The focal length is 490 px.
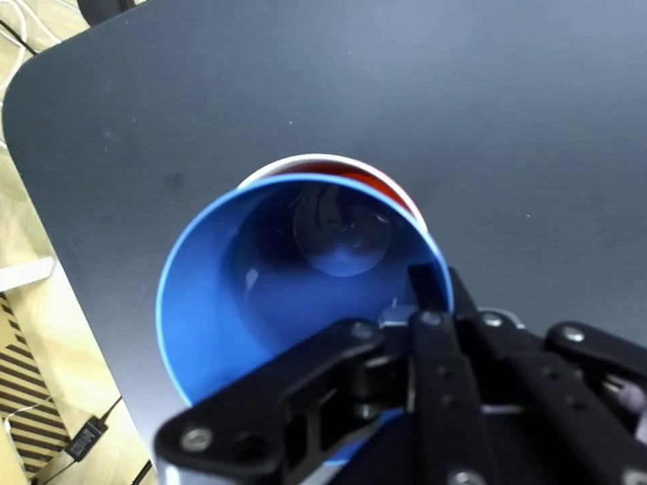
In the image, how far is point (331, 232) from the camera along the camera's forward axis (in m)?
0.265

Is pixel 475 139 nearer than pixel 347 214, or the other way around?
pixel 347 214

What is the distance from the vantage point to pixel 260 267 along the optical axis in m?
0.228

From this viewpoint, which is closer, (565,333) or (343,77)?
(565,333)

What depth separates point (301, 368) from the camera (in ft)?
0.345

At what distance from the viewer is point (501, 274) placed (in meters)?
0.340

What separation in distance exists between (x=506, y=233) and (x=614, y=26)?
14.5 centimetres

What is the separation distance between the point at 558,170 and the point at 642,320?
11.9cm

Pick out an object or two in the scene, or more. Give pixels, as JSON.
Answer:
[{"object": "orange cup", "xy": [356, 172]}]

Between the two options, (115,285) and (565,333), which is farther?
(115,285)

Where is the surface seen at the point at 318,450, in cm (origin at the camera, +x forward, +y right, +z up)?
(10.9, -0.1, -4.6)

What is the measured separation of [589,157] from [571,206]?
0.033 meters

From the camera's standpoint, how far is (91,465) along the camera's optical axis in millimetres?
1343

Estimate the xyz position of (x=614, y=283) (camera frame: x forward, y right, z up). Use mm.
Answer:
(328, 199, -28)

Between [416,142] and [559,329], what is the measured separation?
0.231 metres

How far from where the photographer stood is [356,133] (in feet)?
1.113

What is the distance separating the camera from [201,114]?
35.5cm

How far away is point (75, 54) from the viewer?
0.365 meters
